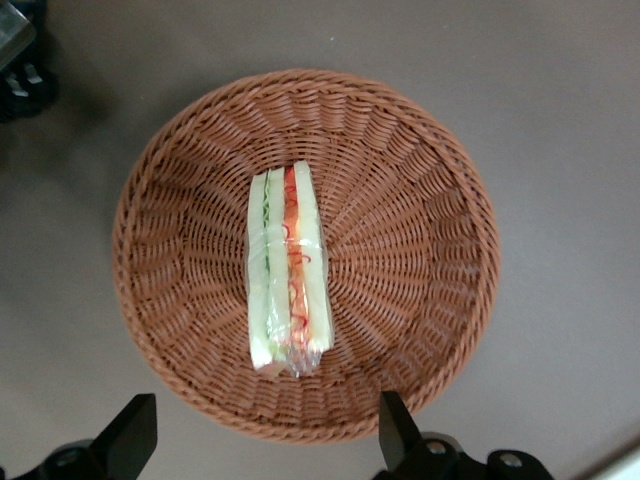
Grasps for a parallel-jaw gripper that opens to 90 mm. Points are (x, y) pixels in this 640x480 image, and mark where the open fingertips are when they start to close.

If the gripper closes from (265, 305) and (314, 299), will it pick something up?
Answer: No

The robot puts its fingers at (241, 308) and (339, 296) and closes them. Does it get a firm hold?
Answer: Yes

